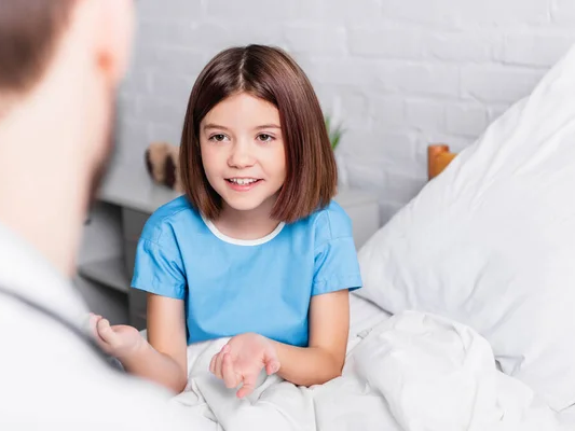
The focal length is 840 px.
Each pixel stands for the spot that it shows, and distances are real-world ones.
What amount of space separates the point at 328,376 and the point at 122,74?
104 centimetres

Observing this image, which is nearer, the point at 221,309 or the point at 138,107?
the point at 221,309

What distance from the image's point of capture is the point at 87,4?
0.21 metres

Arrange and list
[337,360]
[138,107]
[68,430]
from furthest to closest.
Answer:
[138,107]
[337,360]
[68,430]

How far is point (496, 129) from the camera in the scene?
154 cm

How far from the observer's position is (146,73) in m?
2.57

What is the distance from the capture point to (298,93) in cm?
116

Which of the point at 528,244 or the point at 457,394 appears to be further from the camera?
the point at 528,244

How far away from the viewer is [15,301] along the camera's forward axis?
8.1 inches

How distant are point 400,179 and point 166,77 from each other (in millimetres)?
868

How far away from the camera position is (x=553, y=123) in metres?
1.46

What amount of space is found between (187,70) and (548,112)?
1.24 metres

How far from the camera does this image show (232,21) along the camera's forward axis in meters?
2.29

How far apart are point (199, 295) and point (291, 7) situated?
1.09 meters

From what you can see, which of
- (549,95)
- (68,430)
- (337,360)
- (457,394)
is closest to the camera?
(68,430)

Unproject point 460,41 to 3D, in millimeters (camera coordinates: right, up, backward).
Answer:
(370, 374, -1818)

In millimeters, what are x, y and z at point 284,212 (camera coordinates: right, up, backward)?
(-5, 4, -1228)

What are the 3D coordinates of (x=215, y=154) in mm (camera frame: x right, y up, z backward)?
(-97, 81, -1128)

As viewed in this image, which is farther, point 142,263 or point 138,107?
point 138,107

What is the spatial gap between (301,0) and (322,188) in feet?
3.26

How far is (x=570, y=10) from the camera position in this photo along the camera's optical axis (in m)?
1.64

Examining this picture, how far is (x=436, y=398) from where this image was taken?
3.34 ft

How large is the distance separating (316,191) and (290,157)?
3.3 inches
